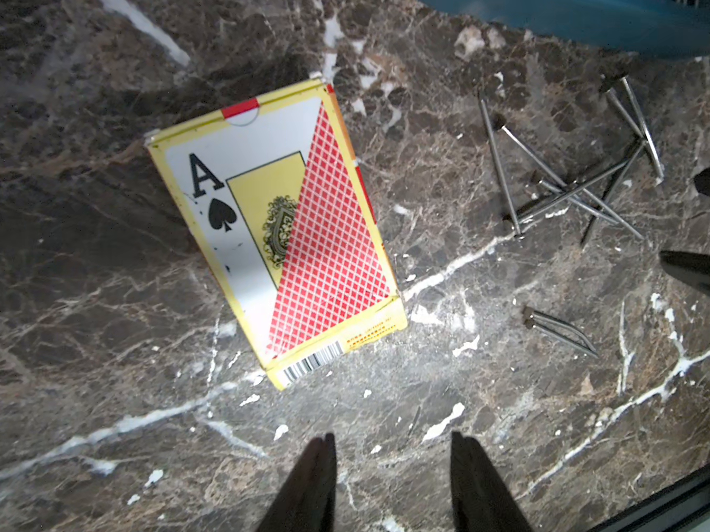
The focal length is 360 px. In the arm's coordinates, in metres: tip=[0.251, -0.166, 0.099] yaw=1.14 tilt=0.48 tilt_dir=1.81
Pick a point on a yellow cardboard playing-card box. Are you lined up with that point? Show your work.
Yellow cardboard playing-card box: at (258, 167)
Where the gripper would land: (338, 348)
Gap right in the picture: about -0.029 m
Gap up in the picture: about 0.072 m
Picture right, in the arm's axes = (cos(yaw), sin(yaw)) = (cos(1.14), sin(1.14)) = (0.418, 0.909)
Picture up, in the arm's axes = (-sin(yaw), cos(yaw)) = (-0.909, 0.418)
Move = gap right * picture right + gap up * picture up = -0.029 * (0.418, 0.909) + 0.072 * (-0.909, 0.418) = (-0.078, 0.004) m
New position = tip + move = (0.251, -0.166) + (-0.078, 0.004) = (0.173, -0.162) m
Distance to move = sqrt((-0.078)^2 + 0.004^2) = 0.078 m
Lined up (within 0.02 m)? 0.078 >= 0.02, so no
